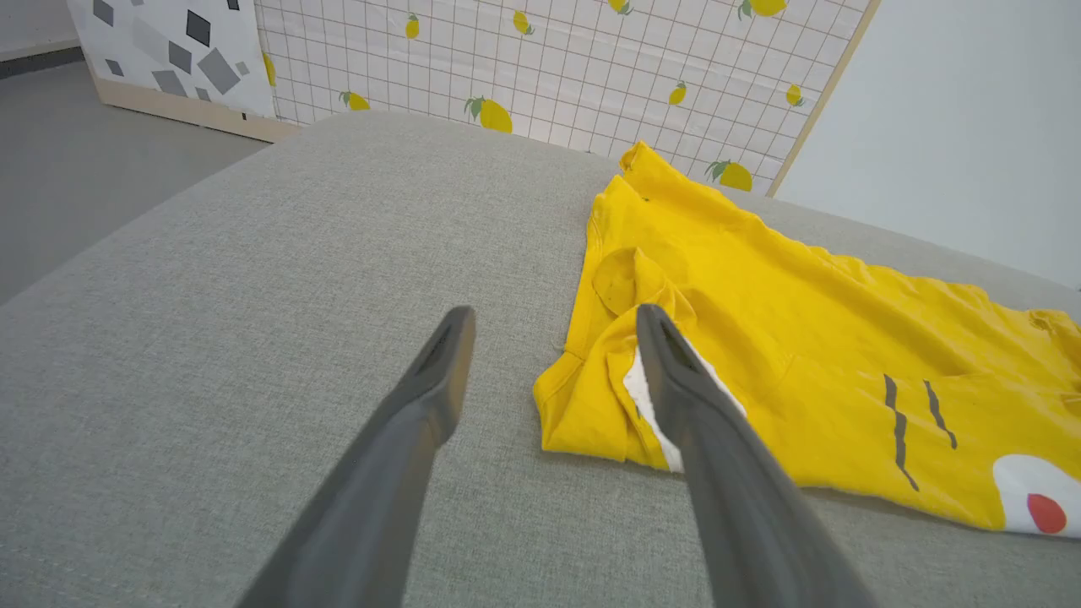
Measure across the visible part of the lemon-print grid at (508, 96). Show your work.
Real size ~ 126.1 cm
Edge pixels: (275, 96), (818, 96)
Size in pixels = 818 - 275 = 543 px
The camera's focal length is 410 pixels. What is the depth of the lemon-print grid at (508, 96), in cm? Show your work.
Distance = focal length * real size / size in pixels = 410 * 126.1 / 543 = 95.2 cm
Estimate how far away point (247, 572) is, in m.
0.148
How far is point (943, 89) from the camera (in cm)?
91.9
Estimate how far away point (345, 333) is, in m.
0.225
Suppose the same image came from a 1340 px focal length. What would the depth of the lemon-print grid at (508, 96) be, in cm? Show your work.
Distance = focal length * real size / size in pixels = 1340 * 126.1 / 543 = 311.2 cm
